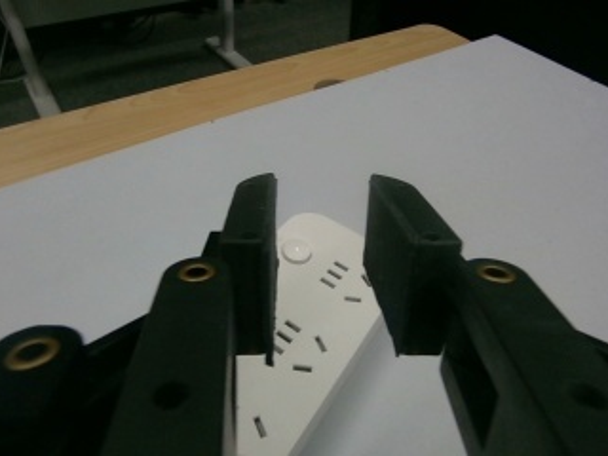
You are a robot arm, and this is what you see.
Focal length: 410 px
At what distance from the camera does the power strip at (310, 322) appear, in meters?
0.182 m
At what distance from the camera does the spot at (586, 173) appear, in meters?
0.337 m
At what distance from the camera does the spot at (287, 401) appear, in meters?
0.158 m
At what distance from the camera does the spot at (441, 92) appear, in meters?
0.406 m
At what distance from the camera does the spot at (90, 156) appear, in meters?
0.316 m
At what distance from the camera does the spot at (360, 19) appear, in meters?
1.304 m
